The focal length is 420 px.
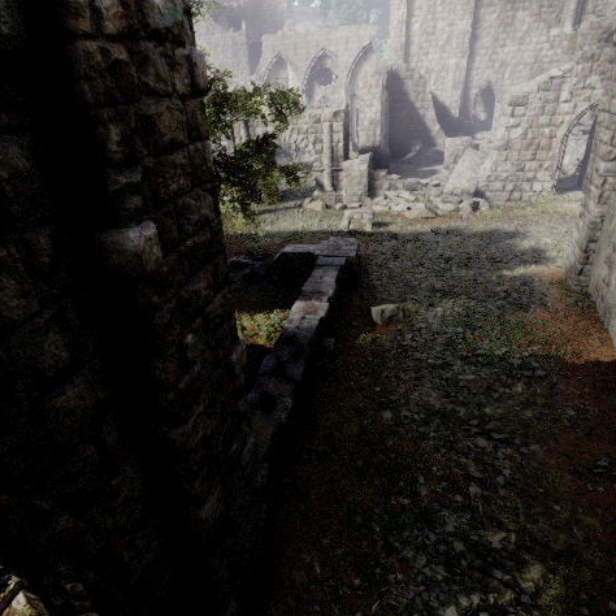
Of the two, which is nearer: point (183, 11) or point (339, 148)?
point (183, 11)

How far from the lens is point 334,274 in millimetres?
12072

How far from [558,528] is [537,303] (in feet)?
23.4

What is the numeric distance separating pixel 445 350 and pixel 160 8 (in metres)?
9.34

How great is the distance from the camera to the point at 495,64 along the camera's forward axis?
1351 inches

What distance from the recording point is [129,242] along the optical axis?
2.46 metres

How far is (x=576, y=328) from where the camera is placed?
10.9 metres

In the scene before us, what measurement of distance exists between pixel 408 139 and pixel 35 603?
3154cm

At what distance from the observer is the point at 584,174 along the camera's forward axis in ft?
67.5

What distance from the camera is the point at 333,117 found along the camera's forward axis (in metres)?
20.8

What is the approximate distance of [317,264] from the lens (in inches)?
499

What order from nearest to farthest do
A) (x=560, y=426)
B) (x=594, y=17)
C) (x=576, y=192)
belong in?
(x=560, y=426)
(x=576, y=192)
(x=594, y=17)

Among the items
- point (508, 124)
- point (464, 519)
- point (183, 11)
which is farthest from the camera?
point (508, 124)

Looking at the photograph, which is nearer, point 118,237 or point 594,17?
point 118,237

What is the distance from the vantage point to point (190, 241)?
10.5 feet

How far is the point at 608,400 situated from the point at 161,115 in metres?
9.38

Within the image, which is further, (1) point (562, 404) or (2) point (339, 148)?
(2) point (339, 148)

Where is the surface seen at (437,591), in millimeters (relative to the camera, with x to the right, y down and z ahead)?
(1602, 3592, 5631)

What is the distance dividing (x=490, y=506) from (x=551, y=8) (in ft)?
159

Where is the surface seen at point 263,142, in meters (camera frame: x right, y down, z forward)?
(-1.19, -4.26, 10.39)

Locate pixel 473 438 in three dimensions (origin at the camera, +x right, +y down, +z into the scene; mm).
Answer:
(2925, 2325, 7889)

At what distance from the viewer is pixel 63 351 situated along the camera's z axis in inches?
95.6

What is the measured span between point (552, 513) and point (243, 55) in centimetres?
5123
